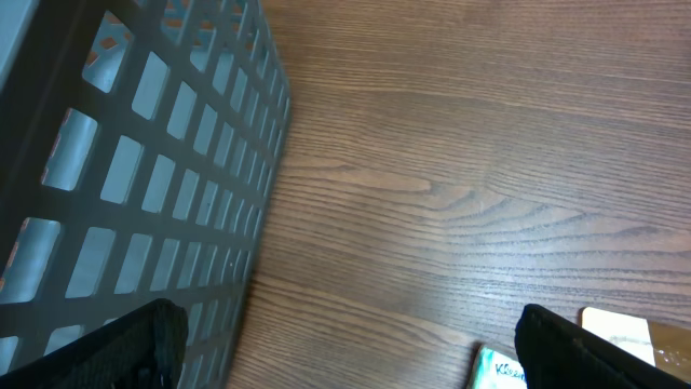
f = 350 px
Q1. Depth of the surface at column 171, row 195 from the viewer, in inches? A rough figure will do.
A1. 7 inches

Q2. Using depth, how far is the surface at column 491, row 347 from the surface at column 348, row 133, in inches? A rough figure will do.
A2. 9 inches

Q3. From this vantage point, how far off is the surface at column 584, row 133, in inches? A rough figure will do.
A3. 12 inches

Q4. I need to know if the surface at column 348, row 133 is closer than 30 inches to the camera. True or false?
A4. true

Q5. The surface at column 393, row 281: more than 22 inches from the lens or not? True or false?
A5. false

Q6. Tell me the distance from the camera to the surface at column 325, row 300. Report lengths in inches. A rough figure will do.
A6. 13 inches

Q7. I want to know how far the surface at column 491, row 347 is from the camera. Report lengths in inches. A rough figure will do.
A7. 11 inches

